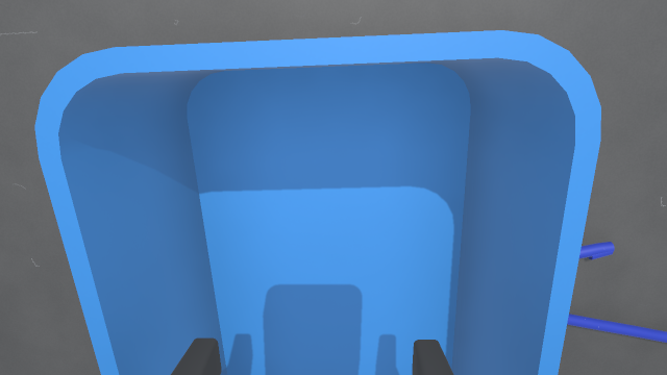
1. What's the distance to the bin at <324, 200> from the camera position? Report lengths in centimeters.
17.2 centimeters.
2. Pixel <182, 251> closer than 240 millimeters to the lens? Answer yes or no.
Yes.
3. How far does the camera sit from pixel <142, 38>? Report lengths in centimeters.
15.6 centimeters.
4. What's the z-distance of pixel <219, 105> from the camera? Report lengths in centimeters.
16.0 centimeters.
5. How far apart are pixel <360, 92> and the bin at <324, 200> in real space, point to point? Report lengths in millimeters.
51 millimeters.
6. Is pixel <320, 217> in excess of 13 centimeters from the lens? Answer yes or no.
Yes.
